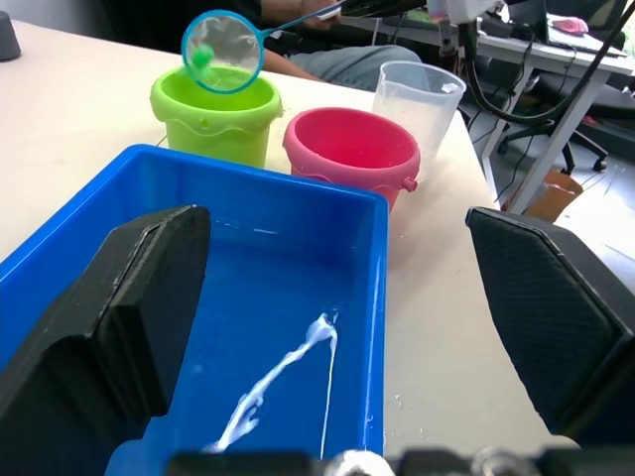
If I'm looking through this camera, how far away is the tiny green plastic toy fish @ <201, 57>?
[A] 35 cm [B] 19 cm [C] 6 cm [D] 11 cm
[A]

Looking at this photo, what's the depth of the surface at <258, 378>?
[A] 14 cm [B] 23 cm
[B]

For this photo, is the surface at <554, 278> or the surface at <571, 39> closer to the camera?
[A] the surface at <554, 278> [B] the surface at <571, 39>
[A]

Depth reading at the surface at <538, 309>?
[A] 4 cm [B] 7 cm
[B]

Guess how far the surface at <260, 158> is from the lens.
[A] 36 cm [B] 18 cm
[A]

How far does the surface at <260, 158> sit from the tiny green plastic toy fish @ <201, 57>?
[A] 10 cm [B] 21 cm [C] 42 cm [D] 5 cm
[A]

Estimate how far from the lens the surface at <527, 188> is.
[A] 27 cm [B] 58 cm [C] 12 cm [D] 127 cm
[D]

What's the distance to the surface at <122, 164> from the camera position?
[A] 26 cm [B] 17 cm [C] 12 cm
[A]

